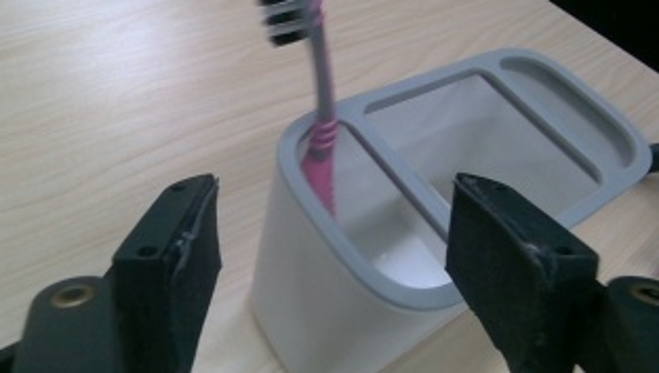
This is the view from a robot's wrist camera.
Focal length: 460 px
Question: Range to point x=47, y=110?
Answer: 26.6 cm, roughly.

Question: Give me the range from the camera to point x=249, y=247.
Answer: Somewhere near 24.6 cm.

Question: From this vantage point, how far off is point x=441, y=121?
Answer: 21.9 cm or so.

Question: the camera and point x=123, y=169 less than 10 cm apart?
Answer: No

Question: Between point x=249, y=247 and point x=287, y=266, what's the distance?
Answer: They're about 8.7 cm apart.

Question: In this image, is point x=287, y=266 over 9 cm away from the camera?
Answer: Yes

